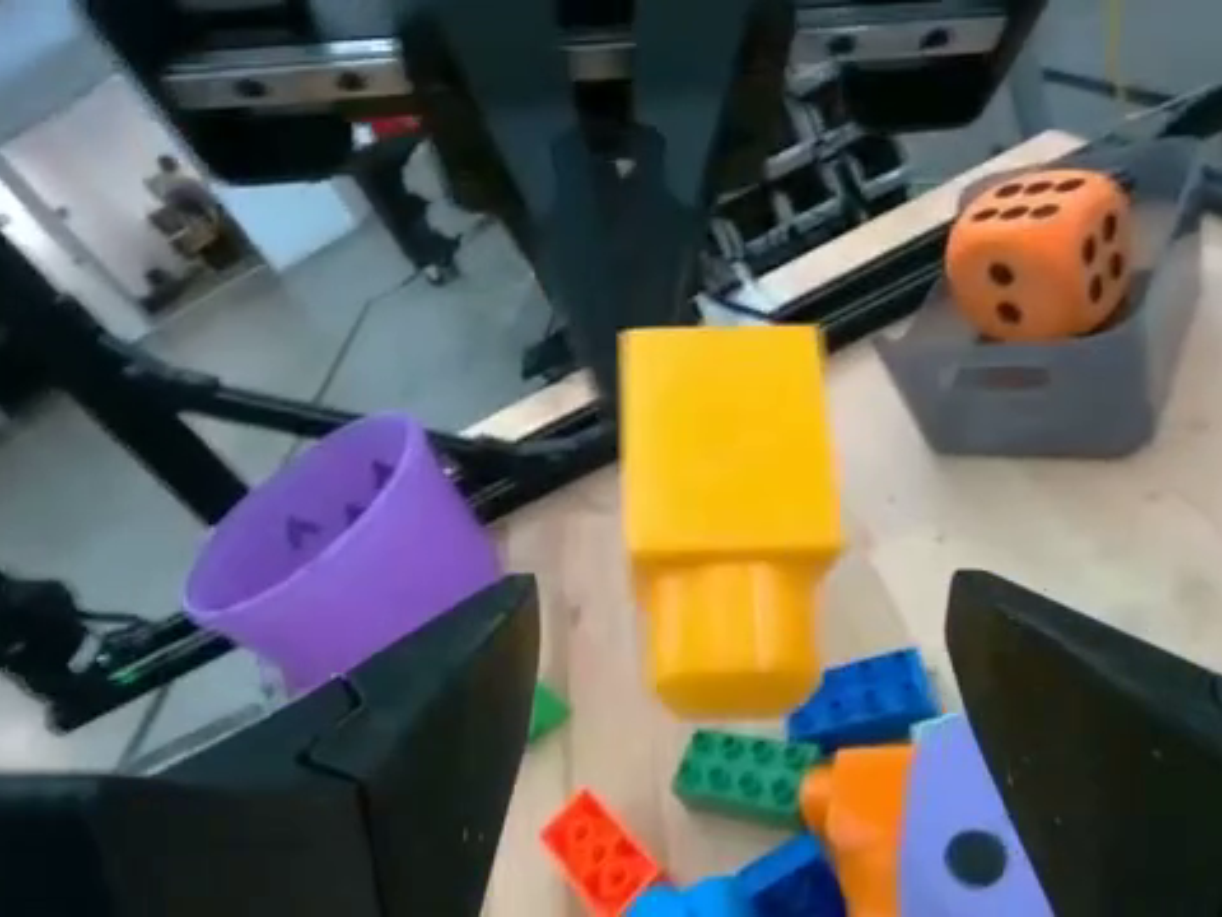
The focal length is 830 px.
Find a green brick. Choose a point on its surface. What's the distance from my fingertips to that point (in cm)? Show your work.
Where the fingertips would meet: at (739, 604), depth ≈ 10.9 cm
Green brick: at (739, 775), depth ≈ 35.6 cm
Forward = object depth - fingertip depth = 35.6 - 10.9 = 24.7 cm
Right of the fingertips ≈ 2.4 cm
Down from the fingertips ≈ 11.6 cm
Distance = sqrt(forward^2 + right^2 + down^2) = sqrt(24.7^2 + 2.4^2 + 11.6^2) = 27.4 cm
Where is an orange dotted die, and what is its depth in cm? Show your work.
Position in the image: (1039, 250)
Opposite edges: (948, 254), (1131, 254)
Size in the image = 1131 - 948 = 183 px
Physical size ≈ 10.5 cm
Depth = focal length * physical size / size in the image = 830 * 10.5 / 183 = 47.6 cm
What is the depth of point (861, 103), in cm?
19.7
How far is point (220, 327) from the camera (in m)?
5.35
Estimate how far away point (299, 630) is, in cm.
45.9
